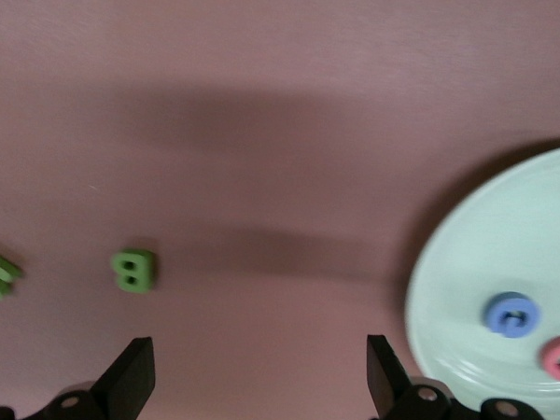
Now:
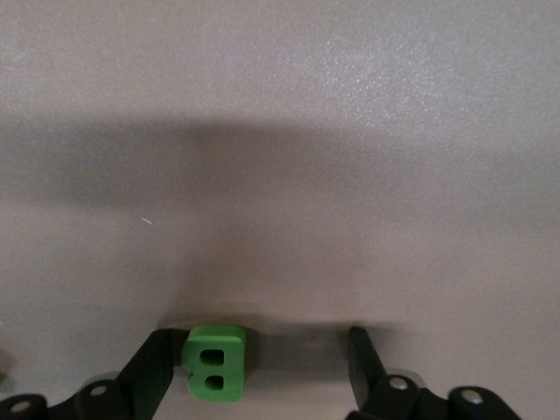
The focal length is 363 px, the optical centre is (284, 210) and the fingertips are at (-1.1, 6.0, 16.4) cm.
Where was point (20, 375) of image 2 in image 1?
[31, 270]
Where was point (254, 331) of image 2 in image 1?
[156, 253]
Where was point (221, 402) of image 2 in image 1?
[137, 293]
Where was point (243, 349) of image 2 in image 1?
[150, 262]
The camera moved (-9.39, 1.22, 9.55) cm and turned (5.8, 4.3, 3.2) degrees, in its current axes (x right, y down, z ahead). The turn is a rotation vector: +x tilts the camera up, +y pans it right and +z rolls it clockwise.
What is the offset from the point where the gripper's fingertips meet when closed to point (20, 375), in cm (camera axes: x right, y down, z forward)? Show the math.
In image 1: (31, 270)
Lens distortion: small
With the camera's turn undone = (31, 270) rotated by (-5.8, -4.3, -3.2) degrees = (-14, 329)
Shift in y = 329 - 375 = -46 px
Pixels from centre = 329 - 210 = 119 px
Depth = (focal length * move down - pixels from centre * move ahead) / shift = (363 * 1.22 - 119 * 9.55) / (-46) = (442.86 - 1136.45) / (-46) = -693.59 / (-46) = 15.1 cm
Right of the camera ~ -11.1 cm
Down from the camera ~ 7.0 cm
Offset = (right, down, depth) - fingertips = (-11.1, 7.0, 15.1) - (-1.1, 6.0, 16.4) = (-10.0, 1.0, -1.3) cm
Is that point where the fingertips would close? no
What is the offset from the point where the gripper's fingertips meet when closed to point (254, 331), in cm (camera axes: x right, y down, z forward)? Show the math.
In image 1: (156, 253)
Lens distortion: small
With the camera's turn undone = (156, 253) rotated by (-5.8, -4.3, -3.2) degrees = (126, 301)
Shift in x = 126 - 254 = -128 px
Pixels from centre = 126 - 284 = -158 px
Depth = (focal length * move right - pixels from centre * move ahead) / shift = (363 * (-9.39) - (-158) * 9.55) / (-128) = (-3408.57 - (-1508.9)) / (-128) = -1899.67 / (-128) = 14.8 cm
Right of the camera = (x - centre x) * depth / focal length = (254 - 284) * 14.8 / 363 = -1.2 cm
Down from the camera = (y - centre y) * depth / focal length = (331 - 210) * 14.8 / 363 = 4.9 cm
Offset = (right, down, depth) - fingertips = (-1.2, 4.9, 14.8) - (-1.1, 6.0, 16.4) = (-0.1, -1.1, -1.6) cm
Is that point where the fingertips would close? maybe
